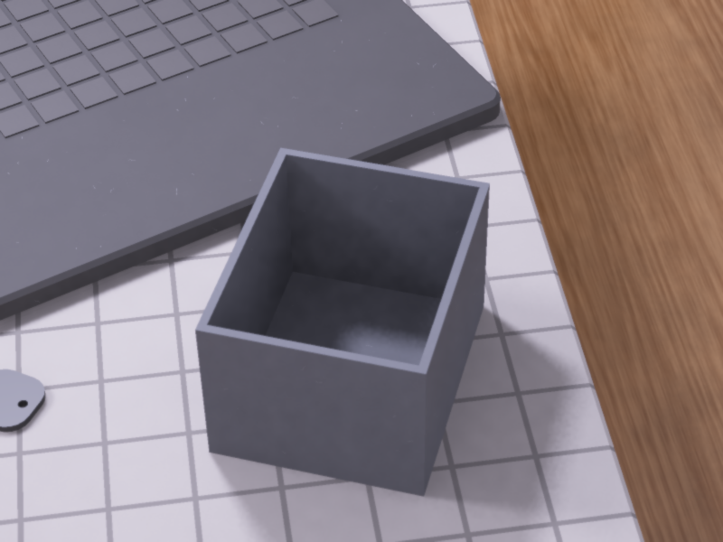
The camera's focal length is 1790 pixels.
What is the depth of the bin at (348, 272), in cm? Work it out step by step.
Actual size ≈ 11.9 cm
Edge pixels: (307, 471), (371, 163)
Size in pixels = sqrt((371 - 307)^2 + (471 - 163)^2) = 315 px
Distance = focal length * actual size / size in pixels = 1790 * 11.9 / 315 = 67.6 cm
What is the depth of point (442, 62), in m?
0.81
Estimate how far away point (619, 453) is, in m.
1.50
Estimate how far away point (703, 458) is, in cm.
149.1
